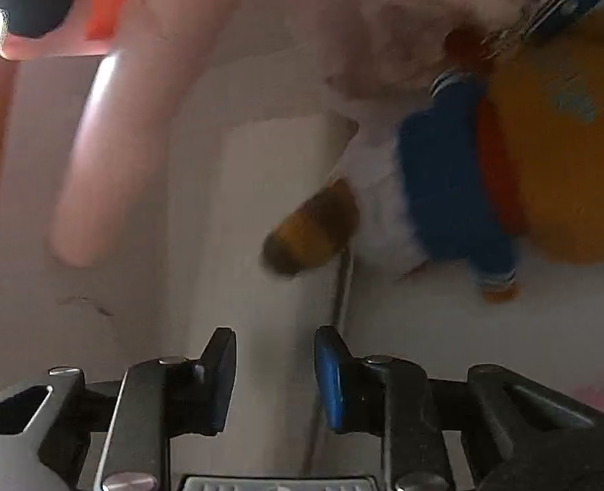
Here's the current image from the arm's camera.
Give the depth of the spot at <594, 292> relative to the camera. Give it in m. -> About 0.113m.
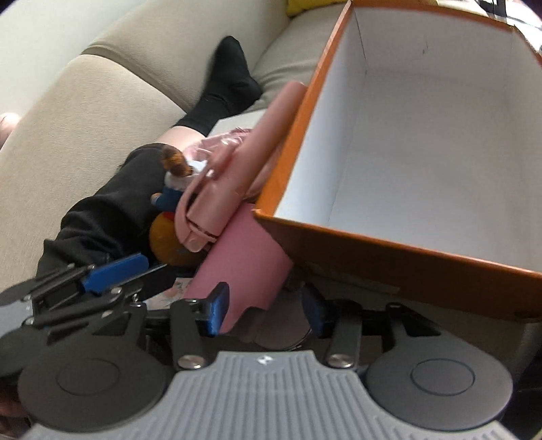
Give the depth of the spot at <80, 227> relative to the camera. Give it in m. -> About 0.208m.
